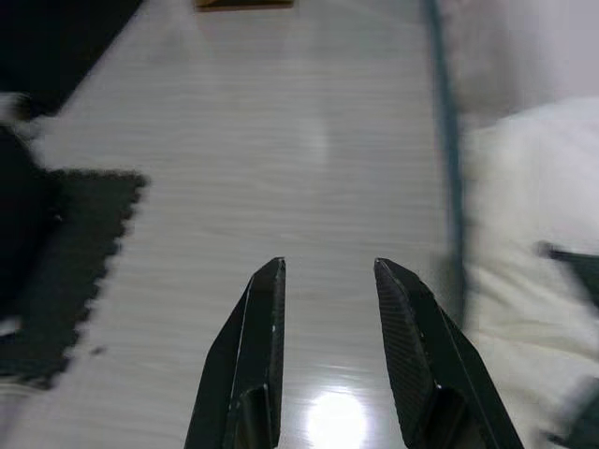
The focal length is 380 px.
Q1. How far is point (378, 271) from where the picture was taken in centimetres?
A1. 11.0

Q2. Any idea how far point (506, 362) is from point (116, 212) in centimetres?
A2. 96.3

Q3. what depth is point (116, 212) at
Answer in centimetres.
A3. 101.6

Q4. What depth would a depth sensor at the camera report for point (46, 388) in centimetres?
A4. 82.0

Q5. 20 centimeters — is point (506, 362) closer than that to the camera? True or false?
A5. false

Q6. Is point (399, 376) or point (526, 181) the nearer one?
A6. point (399, 376)

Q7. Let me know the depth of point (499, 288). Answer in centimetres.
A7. 36.8

